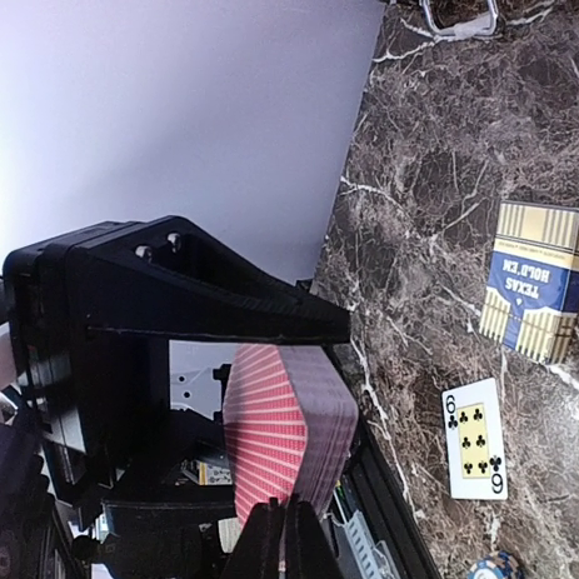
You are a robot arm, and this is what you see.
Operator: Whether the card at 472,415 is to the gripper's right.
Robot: Yes.
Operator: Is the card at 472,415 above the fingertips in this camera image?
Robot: Yes.
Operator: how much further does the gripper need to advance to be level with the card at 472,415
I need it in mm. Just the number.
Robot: 164
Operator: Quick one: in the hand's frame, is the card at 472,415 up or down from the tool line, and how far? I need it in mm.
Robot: 115 down
